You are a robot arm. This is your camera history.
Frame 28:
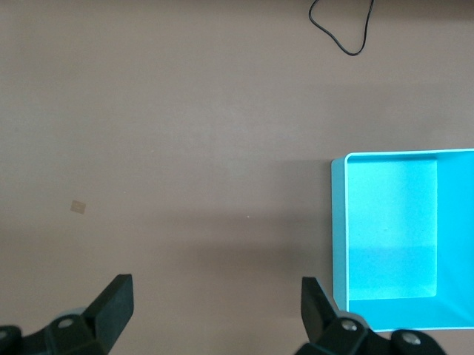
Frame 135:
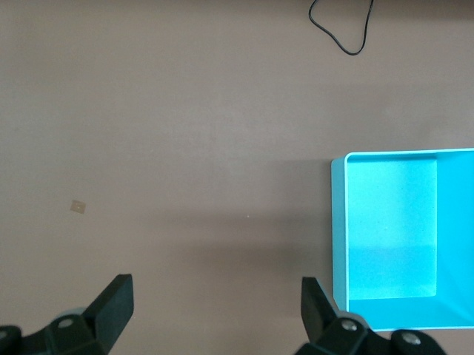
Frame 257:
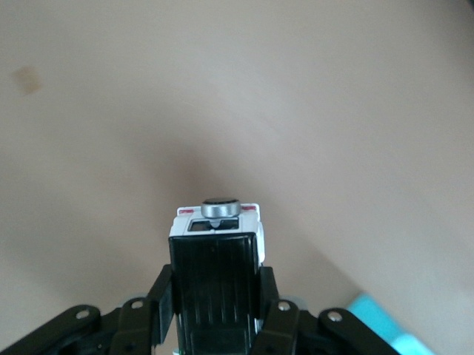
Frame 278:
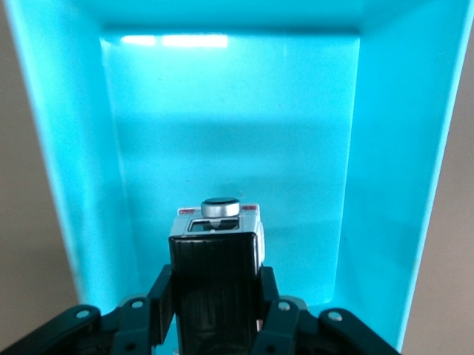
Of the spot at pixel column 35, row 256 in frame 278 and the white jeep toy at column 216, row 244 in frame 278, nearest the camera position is the white jeep toy at column 216, row 244 in frame 278.
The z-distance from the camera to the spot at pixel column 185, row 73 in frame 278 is 23.7 cm.
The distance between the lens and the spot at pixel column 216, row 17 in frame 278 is 20.4 cm.
